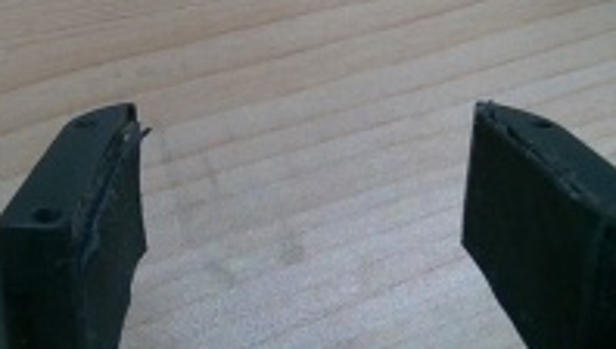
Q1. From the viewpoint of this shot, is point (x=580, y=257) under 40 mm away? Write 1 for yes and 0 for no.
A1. 0

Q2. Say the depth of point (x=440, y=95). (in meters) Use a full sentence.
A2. From the viewpoint of this photo, point (x=440, y=95) is 0.177 m away.

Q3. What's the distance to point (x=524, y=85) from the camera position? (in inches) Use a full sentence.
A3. From the viewpoint of this photo, point (x=524, y=85) is 7.2 in away.

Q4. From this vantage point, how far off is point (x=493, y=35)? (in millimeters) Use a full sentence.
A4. The distance from the camera to point (x=493, y=35) is 189 mm.

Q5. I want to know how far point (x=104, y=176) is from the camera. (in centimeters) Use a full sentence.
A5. Point (x=104, y=176) has a depth from the camera of 8.2 cm.

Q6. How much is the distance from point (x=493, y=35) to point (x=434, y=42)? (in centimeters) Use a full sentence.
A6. distance from point (x=493, y=35) to point (x=434, y=42) is roughly 1.7 cm

